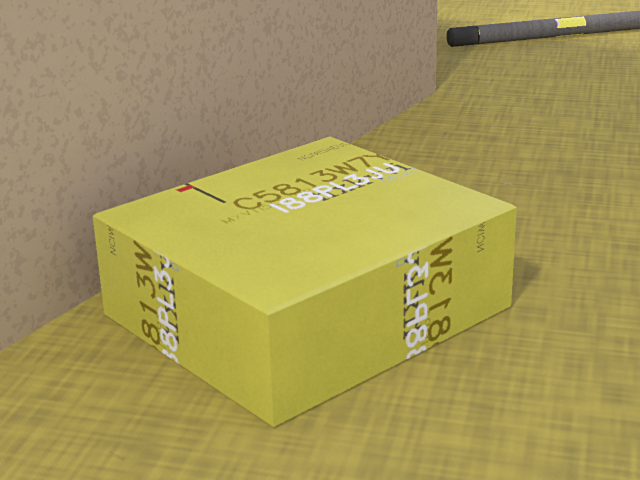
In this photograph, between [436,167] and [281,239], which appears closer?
[281,239]

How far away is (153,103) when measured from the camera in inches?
12.60

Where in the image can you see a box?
[304,271]

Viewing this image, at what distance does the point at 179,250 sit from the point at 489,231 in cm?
7.8

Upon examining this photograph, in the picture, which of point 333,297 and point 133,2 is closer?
point 333,297

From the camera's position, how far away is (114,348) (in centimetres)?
29.0

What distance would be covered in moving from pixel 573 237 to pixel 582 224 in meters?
0.01

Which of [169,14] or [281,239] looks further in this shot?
[169,14]

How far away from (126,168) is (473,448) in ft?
0.42

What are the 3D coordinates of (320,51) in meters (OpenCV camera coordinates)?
(0.000, -0.064, 0.389)

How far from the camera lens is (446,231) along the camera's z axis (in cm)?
27.8

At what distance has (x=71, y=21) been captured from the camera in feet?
0.94

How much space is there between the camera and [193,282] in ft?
0.86

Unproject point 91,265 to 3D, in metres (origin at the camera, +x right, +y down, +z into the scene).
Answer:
(-0.063, 0.007, 0.313)

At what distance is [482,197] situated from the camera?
0.970ft

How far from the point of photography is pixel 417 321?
279mm

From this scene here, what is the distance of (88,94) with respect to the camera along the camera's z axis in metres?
0.30

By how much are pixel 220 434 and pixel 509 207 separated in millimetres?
94
